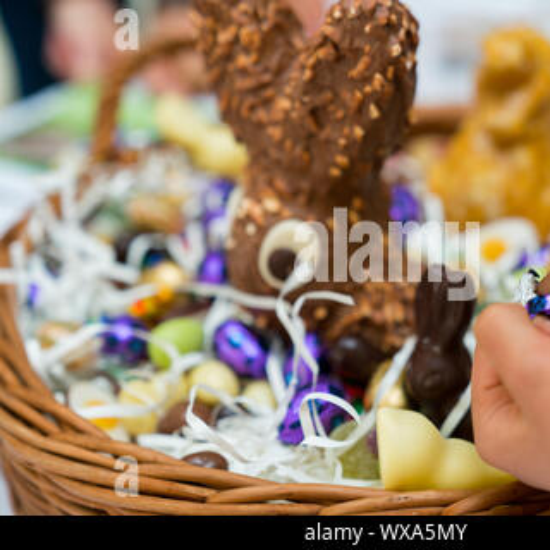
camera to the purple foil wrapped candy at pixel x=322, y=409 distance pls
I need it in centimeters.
50.5 cm
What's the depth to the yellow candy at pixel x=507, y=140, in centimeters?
68.9 cm
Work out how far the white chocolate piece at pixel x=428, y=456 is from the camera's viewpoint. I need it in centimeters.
46.1 cm
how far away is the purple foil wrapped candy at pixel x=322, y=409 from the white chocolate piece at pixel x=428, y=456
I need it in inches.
2.5 in
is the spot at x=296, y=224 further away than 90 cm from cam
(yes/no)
No
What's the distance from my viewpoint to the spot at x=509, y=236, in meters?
0.668 m
